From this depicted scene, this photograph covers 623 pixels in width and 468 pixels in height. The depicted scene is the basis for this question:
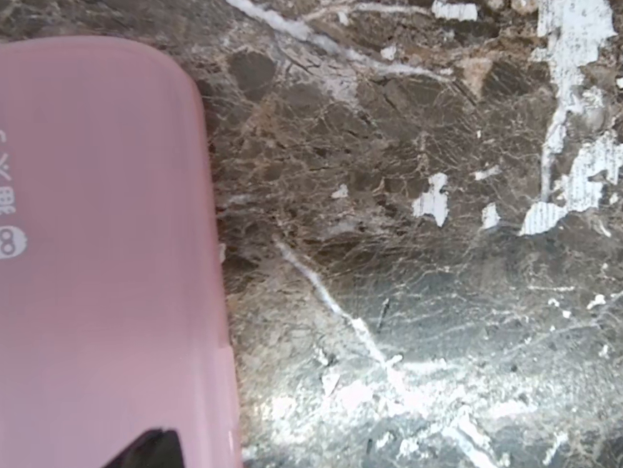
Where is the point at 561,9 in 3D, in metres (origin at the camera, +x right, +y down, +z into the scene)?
(0.100, -0.084, 0.170)

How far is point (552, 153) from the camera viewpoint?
17.7cm

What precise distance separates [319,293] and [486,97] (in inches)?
3.76

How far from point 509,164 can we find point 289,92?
8.9 centimetres

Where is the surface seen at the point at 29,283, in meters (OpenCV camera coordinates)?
(-0.082, 0.012, 0.167)

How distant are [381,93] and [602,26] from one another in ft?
0.316

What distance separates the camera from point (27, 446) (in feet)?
0.573

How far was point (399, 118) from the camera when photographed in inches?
7.00

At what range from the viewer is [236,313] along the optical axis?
0.189 m

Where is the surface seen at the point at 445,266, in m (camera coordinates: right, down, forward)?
(0.053, 0.012, 0.183)

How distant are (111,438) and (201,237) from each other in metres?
0.064

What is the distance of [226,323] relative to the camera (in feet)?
0.582

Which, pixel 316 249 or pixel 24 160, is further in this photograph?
pixel 316 249

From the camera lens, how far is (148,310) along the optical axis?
6.64 inches

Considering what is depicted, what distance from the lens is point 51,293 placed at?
0.167m

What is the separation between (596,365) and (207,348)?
0.498 feet

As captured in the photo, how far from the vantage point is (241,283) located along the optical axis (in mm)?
187

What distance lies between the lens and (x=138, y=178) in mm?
164

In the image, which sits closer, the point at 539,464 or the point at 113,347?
the point at 113,347

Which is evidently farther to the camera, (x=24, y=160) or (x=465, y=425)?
(x=465, y=425)

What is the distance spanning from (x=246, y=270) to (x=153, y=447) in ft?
0.303
